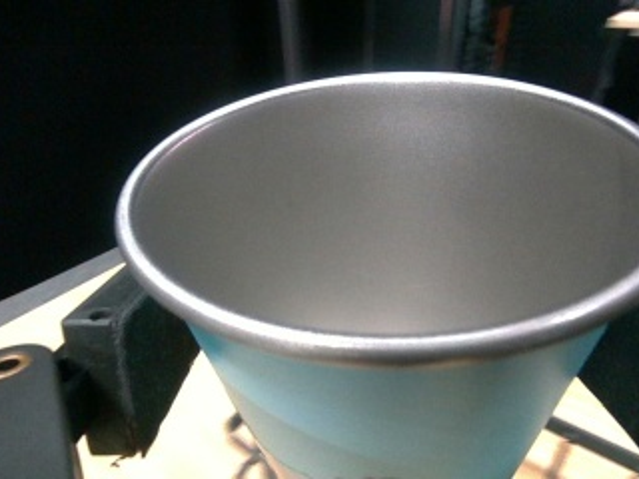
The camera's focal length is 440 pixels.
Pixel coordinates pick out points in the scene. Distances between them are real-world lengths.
direct distance point (244, 454)–point (102, 158)	0.515 m
point-to-point distance point (52, 246)–point (4, 142)	0.151 m
point (52, 246) camera distance	0.621 m
farther from viewpoint point (4, 142) vs point (220, 42)	point (220, 42)
